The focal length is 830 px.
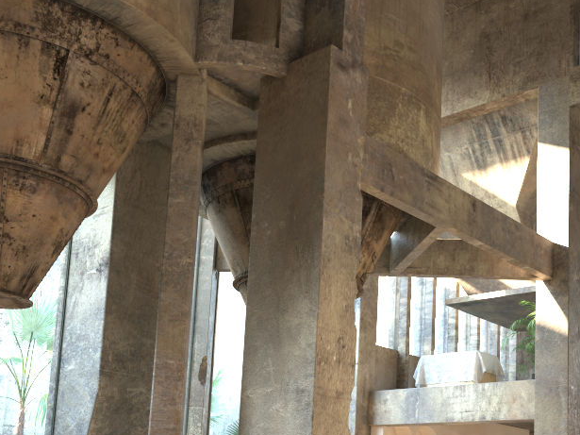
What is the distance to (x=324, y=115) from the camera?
9.11 m

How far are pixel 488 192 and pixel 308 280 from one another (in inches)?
378

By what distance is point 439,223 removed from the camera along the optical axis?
12.0 meters

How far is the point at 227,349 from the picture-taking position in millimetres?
57031

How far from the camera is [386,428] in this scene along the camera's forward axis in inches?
648

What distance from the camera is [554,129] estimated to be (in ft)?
49.7

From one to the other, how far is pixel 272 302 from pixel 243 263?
11.0 ft

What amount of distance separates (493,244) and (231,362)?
46.5m

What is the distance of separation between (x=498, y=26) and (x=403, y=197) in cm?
679

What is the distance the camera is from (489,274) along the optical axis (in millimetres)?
14308

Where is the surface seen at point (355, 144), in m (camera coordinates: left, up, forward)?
(-0.71, 0.77, 9.32)

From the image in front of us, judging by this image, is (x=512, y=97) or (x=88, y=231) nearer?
(x=88, y=231)

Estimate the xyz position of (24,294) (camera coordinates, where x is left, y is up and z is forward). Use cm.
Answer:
(287, -84, 908)

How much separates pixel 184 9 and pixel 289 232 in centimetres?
259

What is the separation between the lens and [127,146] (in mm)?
9916

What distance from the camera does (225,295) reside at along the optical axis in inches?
2308

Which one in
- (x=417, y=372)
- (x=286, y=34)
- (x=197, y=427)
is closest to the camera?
(x=286, y=34)

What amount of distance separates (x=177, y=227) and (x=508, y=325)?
40.9 ft

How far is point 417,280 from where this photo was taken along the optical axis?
2285 inches

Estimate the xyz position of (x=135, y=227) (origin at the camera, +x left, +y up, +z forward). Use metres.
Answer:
(2.06, -0.15, 11.34)

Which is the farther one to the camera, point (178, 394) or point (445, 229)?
point (445, 229)

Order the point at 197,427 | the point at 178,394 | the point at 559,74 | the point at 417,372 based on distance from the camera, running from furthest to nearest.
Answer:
the point at 417,372 → the point at 559,74 → the point at 197,427 → the point at 178,394

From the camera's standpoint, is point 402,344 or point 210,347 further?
point 402,344
